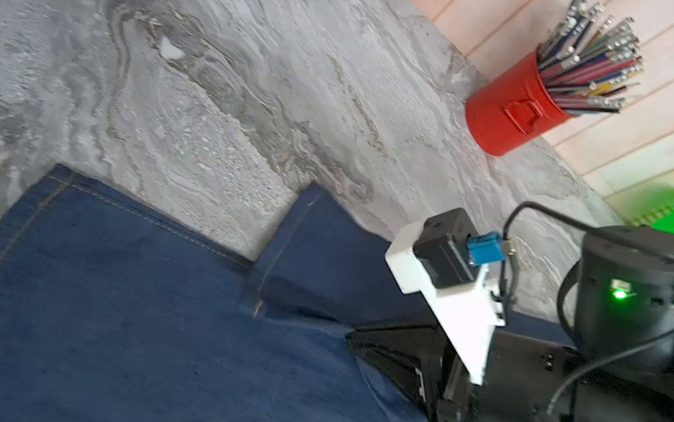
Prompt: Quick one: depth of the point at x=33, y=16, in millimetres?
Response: 333 millimetres.

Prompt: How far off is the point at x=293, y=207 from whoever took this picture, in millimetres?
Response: It's 387 millimetres away.

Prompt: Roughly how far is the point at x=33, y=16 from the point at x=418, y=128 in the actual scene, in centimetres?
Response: Straight line: 37.1 centimetres.

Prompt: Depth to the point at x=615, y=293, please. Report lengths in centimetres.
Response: Depth: 19.1 centimetres.

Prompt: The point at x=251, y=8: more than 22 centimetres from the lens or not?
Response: Yep.

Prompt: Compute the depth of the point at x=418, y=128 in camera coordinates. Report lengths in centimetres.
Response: It's 49.4 centimetres away.

